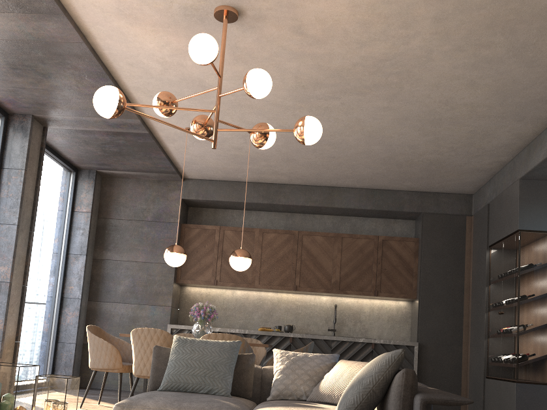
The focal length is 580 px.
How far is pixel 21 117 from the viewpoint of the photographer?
246 inches

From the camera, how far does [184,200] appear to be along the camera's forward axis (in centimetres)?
839

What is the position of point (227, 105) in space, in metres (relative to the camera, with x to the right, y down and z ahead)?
(-0.45, -0.97, 5.79)

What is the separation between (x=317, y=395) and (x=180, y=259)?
2.61m

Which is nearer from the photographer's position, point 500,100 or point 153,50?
point 153,50

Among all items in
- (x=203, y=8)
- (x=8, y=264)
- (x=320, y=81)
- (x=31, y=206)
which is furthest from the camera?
(x=31, y=206)

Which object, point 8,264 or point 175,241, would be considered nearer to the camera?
point 8,264

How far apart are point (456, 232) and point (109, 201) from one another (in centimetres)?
490

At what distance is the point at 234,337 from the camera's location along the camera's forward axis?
16.6ft

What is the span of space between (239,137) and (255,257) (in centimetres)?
217

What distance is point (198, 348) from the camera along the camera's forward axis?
4.14 metres

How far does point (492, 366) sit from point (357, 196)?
2.89 metres

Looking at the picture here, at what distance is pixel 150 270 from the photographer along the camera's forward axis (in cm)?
806

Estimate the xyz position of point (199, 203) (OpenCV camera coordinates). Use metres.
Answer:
(-1.08, -0.01, 8.51)

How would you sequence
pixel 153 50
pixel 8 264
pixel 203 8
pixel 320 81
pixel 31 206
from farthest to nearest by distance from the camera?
pixel 31 206
pixel 8 264
pixel 320 81
pixel 153 50
pixel 203 8

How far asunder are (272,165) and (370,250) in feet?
6.23

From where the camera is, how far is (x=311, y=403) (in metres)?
3.83

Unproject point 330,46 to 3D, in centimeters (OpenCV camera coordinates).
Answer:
(44, -120, 458)

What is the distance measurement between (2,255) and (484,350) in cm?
560

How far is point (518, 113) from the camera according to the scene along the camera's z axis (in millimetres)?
5474

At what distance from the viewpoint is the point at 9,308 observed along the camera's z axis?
5.88 m

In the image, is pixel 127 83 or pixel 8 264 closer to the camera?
pixel 127 83

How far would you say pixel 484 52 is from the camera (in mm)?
4504
